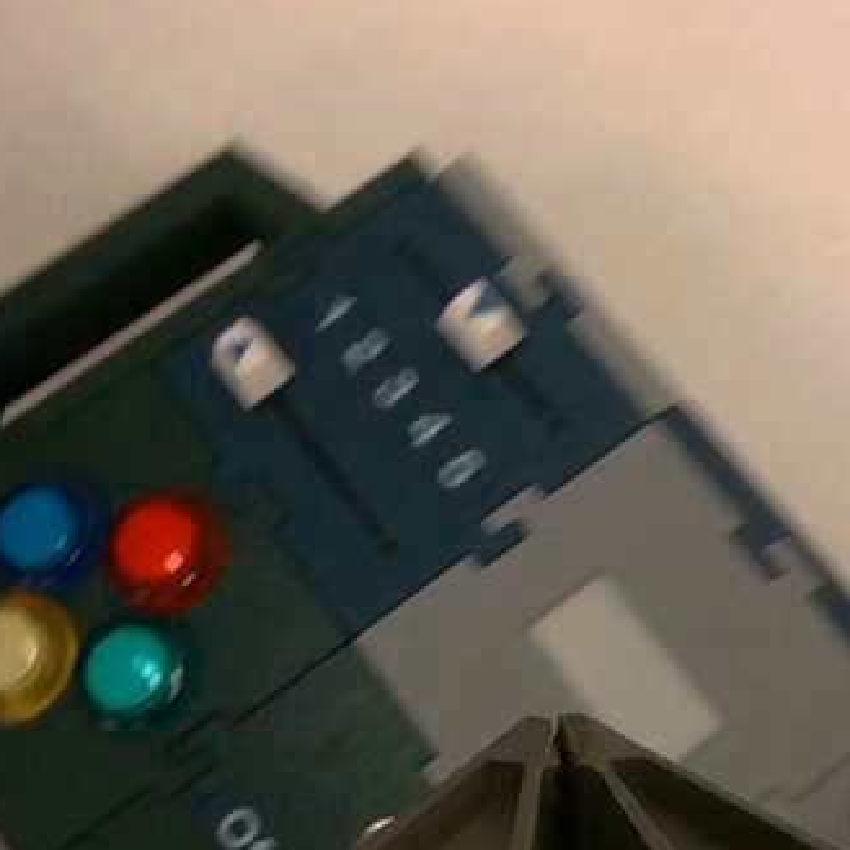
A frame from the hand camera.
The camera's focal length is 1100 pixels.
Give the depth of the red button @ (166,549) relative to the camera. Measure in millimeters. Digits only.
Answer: 282
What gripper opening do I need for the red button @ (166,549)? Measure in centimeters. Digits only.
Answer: 3
